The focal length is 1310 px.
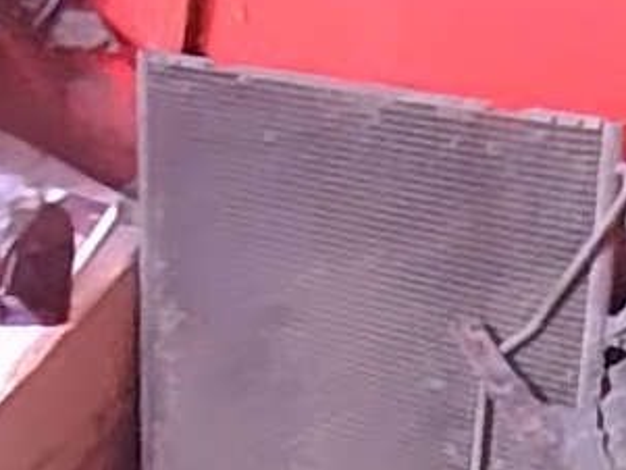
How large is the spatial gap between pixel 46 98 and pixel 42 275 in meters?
0.271

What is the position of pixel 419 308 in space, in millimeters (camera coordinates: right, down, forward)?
(93, 65, 1147)

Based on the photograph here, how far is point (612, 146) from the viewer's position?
3.278 feet

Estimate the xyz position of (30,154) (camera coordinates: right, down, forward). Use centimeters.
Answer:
(-29.9, -8.3, 146.9)

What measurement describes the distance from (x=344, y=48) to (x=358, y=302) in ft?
0.887

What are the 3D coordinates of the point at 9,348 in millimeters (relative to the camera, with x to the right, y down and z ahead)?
(-294, 113, 1328)

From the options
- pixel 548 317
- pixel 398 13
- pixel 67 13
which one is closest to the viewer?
pixel 548 317

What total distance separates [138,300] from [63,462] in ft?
0.634

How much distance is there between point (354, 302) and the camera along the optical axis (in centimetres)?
120.0

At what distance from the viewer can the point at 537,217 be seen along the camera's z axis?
1053 millimetres

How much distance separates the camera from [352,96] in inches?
45.84

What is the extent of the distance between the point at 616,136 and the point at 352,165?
0.889ft

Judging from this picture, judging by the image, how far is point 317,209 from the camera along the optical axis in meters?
1.217

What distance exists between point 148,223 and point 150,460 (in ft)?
0.858

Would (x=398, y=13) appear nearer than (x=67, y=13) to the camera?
Yes

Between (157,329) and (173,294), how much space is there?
0.173 ft

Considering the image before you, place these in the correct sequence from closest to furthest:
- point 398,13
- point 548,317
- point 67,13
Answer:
point 548,317 → point 398,13 → point 67,13

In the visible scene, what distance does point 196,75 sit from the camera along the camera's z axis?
1294mm

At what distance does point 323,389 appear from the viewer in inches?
49.01

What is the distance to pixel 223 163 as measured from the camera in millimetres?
1291

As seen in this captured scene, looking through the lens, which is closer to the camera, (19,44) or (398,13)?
(398,13)

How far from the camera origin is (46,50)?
1.508 m
